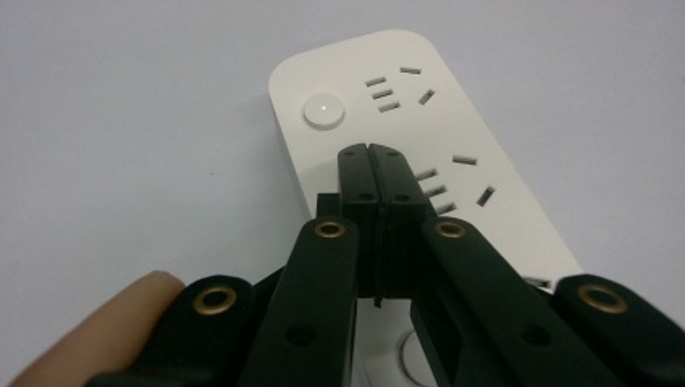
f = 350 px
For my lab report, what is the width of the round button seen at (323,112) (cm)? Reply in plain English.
Side to side, the width of the round button seen at (323,112) is about 1.5cm.
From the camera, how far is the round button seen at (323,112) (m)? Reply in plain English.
The round button seen at (323,112) is at a depth of 0.129m.
